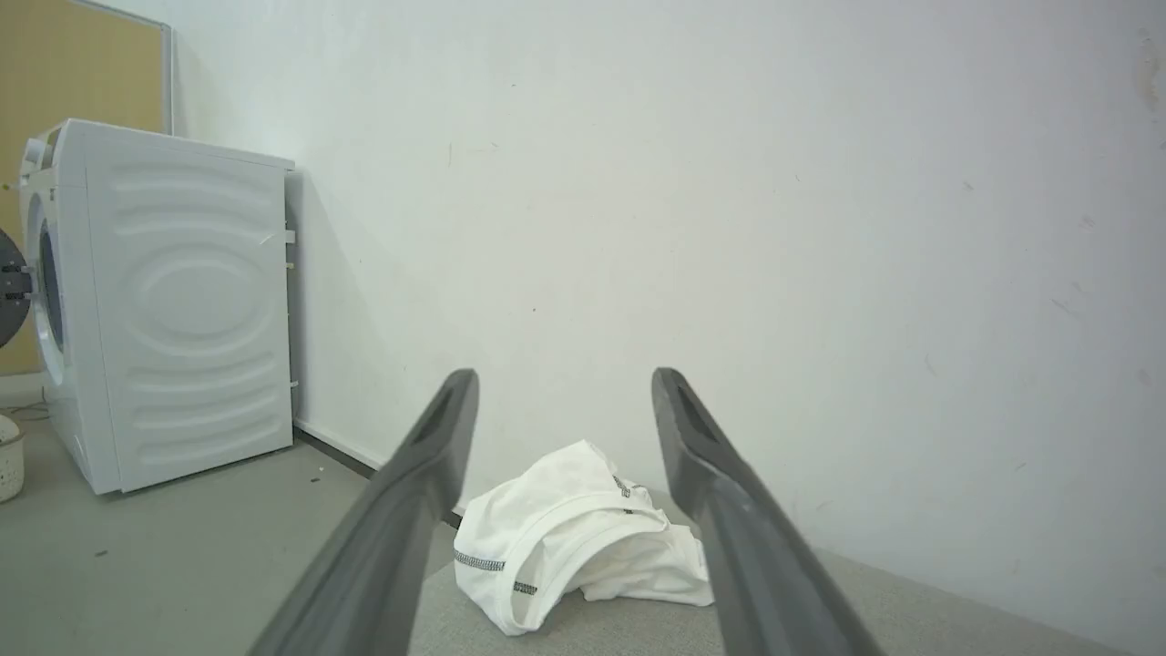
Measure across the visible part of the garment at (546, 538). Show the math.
Physical span ≈ 18.9 cm
Opposite edges: (453, 553), (667, 519)
Span in the image = √((667 - 453)² + (553 - 519)²) = 217 px
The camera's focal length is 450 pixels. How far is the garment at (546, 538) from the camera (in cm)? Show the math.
Depth = focal length × physical span / span in the image = 450 × 18.9 / 217 = 39.2 cm
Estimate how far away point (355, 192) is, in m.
1.199
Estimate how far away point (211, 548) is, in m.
0.979
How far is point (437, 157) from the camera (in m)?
1.007
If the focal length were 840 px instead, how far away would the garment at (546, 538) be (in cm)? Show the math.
Depth = focal length × physical span / span in the image = 840 × 18.9 / 217 = 73.2 cm
